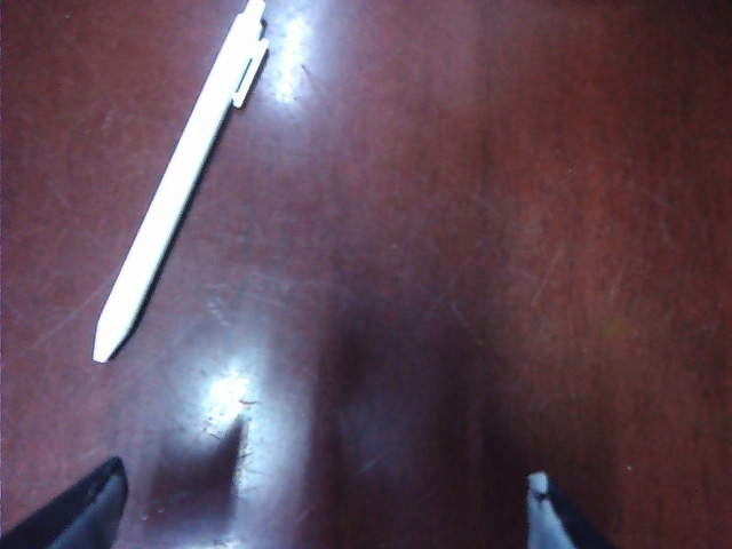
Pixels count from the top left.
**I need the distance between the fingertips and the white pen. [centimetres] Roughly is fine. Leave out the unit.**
16

